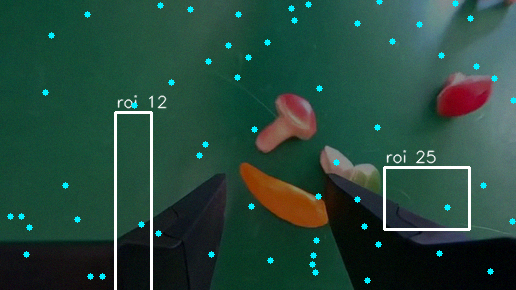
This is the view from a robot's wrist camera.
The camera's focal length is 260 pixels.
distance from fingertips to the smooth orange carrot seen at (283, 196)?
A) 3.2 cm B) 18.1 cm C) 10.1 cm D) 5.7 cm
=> A
